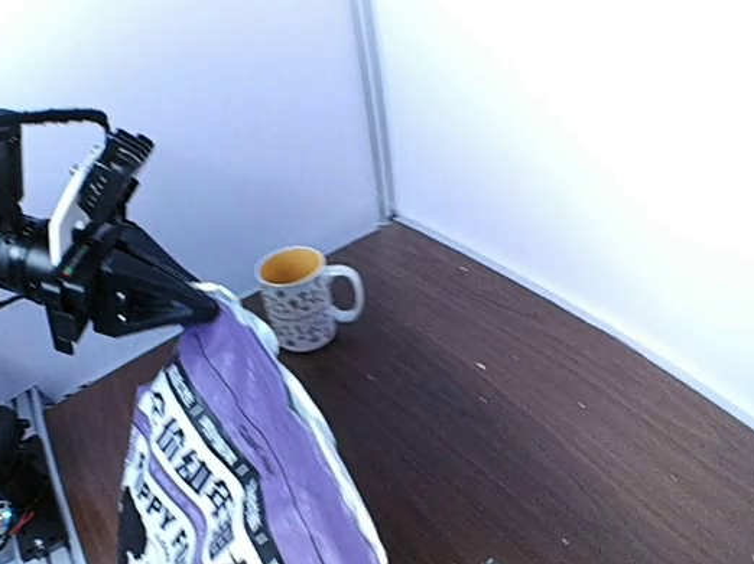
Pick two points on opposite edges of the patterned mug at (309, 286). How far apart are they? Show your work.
Physical size ≈ 13.7 cm
Edges: (294, 246), (331, 341)
Apparent size = √((331 - 294)² + (341 - 246)²) = 102 px
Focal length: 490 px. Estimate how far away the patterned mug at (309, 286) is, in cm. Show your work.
Distance = focal length × physical size / apparent size = 490 × 13.7 / 102 = 65.8 cm
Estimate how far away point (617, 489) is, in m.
0.427
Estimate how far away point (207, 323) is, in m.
0.326
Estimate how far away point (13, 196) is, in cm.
28.5
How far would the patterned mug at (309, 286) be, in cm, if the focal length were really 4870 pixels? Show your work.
Distance = focal length × physical size / apparent size = 4870 × 13.7 / 102 = 654.1 cm
